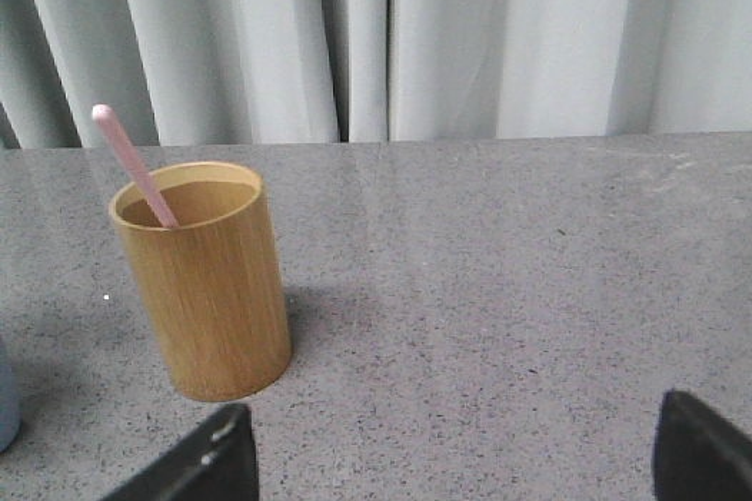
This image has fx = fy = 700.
If you measured the bamboo holder @ (208, 272) with a tape, what would you get along its longest side, in cm? Answer in JSON. Answer: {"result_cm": 14.7}
